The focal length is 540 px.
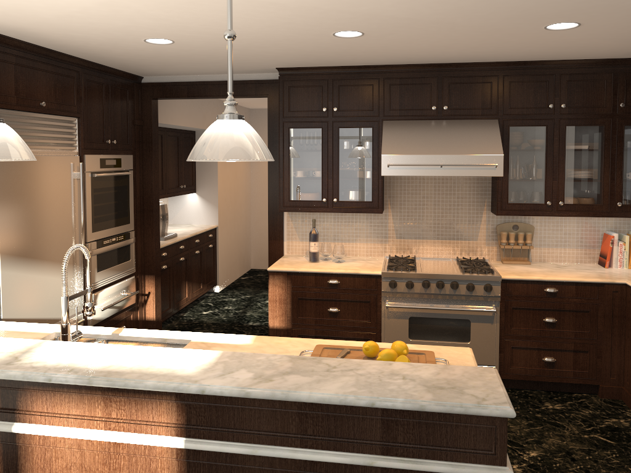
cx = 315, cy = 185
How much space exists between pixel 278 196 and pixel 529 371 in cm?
255

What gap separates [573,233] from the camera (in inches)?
184

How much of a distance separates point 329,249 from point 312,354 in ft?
7.62

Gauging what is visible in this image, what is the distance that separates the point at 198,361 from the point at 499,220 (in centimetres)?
349

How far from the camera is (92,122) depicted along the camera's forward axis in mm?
4445

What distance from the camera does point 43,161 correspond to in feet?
12.6

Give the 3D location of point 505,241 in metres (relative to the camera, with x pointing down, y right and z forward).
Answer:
(0.48, 1.62, 4.64)

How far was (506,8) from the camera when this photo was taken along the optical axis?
2.83 metres

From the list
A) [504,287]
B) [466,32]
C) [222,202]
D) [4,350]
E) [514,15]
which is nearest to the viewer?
[4,350]

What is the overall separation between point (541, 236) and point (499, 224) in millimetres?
383

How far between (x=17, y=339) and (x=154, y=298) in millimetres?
3225

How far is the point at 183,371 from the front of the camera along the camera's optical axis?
1856 millimetres

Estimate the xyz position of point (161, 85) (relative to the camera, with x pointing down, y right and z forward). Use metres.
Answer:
(-0.96, -1.47, 5.20)

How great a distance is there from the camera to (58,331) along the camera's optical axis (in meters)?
2.86

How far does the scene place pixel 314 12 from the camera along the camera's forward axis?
9.47 ft

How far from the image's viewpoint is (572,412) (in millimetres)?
3875

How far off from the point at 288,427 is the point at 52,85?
324 centimetres

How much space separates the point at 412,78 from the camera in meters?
4.53

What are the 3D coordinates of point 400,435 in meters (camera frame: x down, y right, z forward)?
(0.77, 0.26, 1.66)

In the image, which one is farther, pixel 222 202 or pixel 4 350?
pixel 222 202

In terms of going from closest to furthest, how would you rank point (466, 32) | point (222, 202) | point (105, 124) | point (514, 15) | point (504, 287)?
point (514, 15) → point (466, 32) → point (504, 287) → point (105, 124) → point (222, 202)

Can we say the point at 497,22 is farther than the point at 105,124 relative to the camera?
No

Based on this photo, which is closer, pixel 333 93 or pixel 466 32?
pixel 466 32
